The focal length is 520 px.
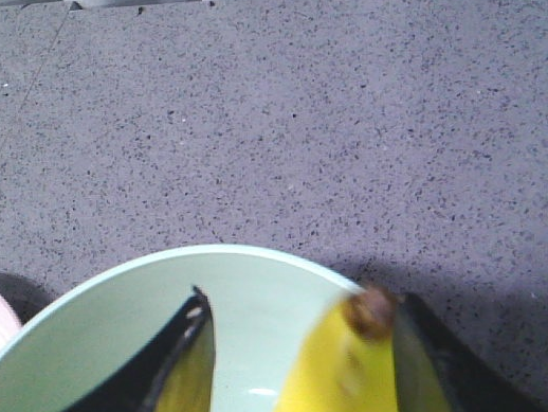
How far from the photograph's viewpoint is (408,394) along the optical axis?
95 mm

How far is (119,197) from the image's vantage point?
342 millimetres

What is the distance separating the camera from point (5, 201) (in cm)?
36.7

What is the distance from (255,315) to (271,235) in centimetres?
8.2

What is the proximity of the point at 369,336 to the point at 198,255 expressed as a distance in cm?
7.7

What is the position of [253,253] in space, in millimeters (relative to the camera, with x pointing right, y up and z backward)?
(-7, -17, -187)

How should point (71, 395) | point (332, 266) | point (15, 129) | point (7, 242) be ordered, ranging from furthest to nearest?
point (15, 129), point (7, 242), point (332, 266), point (71, 395)

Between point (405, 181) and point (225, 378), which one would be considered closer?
point (225, 378)

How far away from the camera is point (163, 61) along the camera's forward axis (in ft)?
1.293

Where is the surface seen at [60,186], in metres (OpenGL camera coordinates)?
(-0.144, 0.013, -0.360)

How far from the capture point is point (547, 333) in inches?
9.37

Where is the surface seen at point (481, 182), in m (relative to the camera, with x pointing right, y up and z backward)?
(0.114, 0.013, -0.281)

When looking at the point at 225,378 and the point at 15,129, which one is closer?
the point at 225,378

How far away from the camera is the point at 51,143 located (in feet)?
1.258

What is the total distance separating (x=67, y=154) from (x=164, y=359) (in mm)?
319

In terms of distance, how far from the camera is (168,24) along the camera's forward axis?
0.413m

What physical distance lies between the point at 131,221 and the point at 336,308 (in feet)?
0.672

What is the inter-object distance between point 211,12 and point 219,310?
27.1 centimetres

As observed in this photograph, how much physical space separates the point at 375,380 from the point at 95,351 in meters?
0.127

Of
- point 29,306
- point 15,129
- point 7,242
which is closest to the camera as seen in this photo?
point 29,306

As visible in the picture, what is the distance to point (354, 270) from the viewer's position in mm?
276

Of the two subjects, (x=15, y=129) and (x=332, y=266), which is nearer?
(x=332, y=266)

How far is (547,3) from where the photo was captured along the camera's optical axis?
32.6cm
